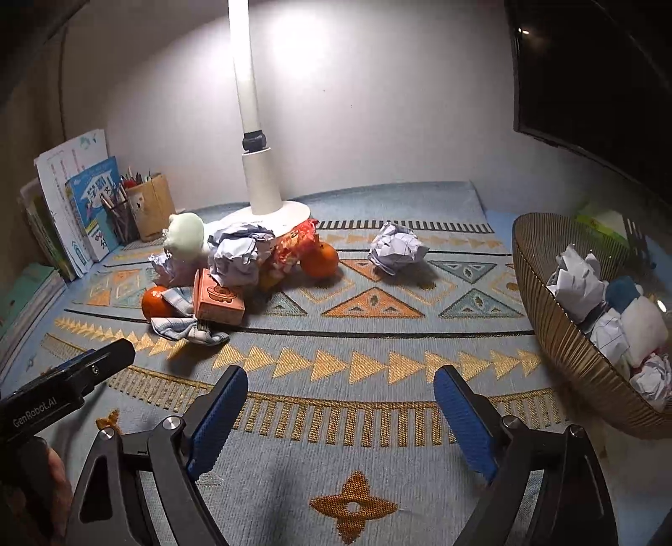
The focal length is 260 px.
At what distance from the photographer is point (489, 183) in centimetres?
36.0

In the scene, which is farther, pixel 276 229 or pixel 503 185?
pixel 503 185

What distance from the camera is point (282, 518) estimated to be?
0.326 ft

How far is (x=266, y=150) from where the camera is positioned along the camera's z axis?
31.8 cm

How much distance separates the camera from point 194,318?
0.204m

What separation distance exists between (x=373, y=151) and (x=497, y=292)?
0.286m

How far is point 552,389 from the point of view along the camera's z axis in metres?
0.136

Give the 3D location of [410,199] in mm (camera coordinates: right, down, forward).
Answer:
(115, -159, 385)

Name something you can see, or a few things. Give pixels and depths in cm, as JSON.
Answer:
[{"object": "box", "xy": [219, 300], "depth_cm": 20.0}, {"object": "orange", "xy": [156, 302], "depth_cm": 20.1}, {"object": "paper ball", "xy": [397, 248], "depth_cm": 22.6}, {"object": "lamp", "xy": [258, 168], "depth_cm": 32.9}, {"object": "bowl", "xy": [559, 336], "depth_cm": 10.2}]

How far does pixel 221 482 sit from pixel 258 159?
1.225 feet

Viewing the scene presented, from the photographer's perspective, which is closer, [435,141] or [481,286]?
[481,286]

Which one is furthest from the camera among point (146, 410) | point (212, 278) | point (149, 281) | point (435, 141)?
point (435, 141)

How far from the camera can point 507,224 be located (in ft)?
1.124

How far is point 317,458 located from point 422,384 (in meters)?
0.083

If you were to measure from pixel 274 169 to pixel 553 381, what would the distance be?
16.59 inches

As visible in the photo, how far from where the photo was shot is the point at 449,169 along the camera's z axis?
0.360 metres

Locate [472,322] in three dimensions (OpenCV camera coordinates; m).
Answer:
(0.113, 0.021, 0.199)

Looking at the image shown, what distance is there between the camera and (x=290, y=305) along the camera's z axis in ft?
0.766
